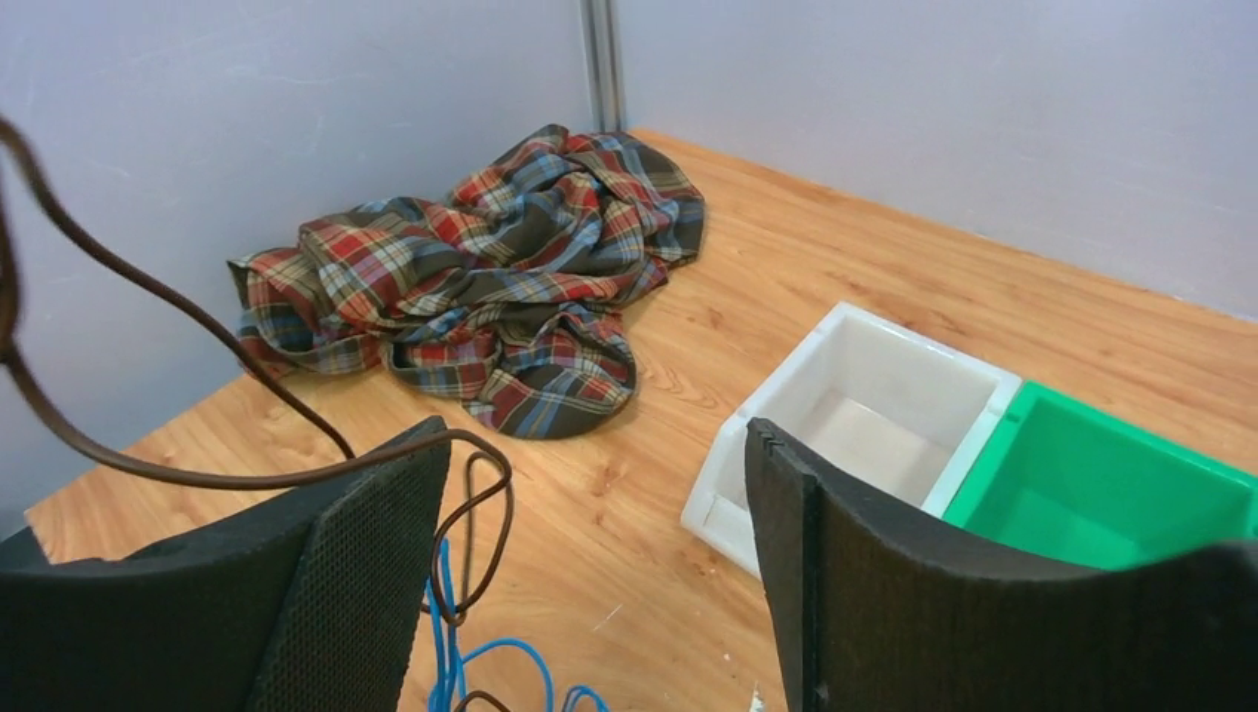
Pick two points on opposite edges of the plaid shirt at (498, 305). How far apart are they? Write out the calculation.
Physical size ≈ 36.1 cm
Edge pixels: (331, 373), (703, 224)
Size in pixels = √((703 − 331)² + (373 − 224)²) = 401 px
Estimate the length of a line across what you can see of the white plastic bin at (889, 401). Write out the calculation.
Physical size ≈ 11.8 cm
Edge pixels: (752, 394), (943, 510)
Size in pixels = √((943 − 752)² + (510 − 394)²) = 223 px
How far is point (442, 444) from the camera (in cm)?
14.4
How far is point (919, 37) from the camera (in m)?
0.54
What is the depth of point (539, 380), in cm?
49.0
